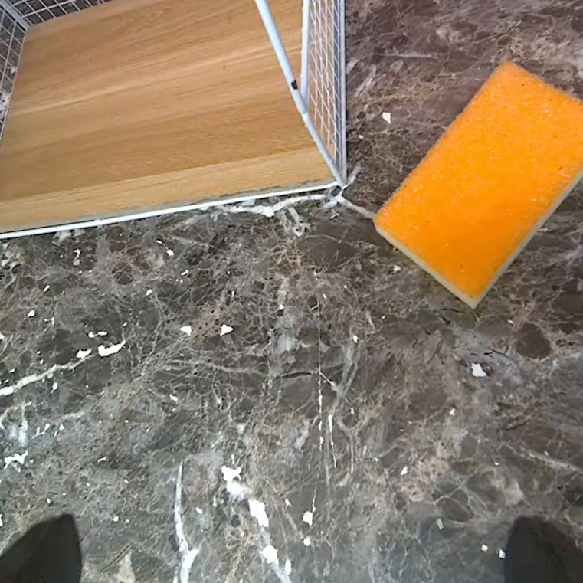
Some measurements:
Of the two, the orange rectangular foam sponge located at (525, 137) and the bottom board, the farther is the bottom board.
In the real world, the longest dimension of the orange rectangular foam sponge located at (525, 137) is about 11.7 cm.
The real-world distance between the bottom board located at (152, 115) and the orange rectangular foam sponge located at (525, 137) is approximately 25.8 cm.
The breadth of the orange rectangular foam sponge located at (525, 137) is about 7.0 cm.
